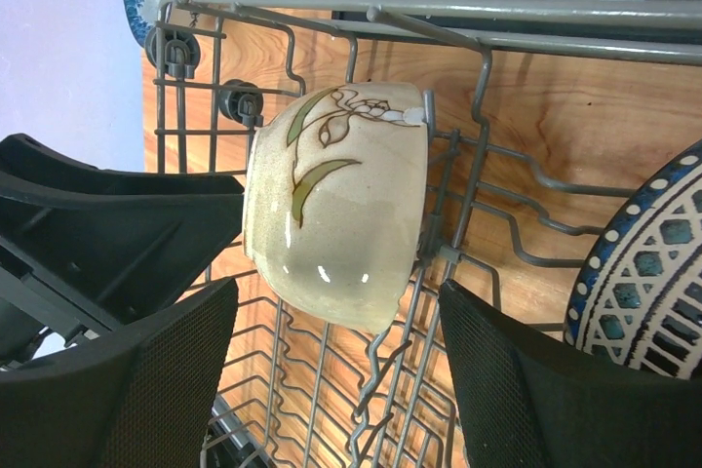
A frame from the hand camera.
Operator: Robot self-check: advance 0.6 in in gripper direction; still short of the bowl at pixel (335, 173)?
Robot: Yes.
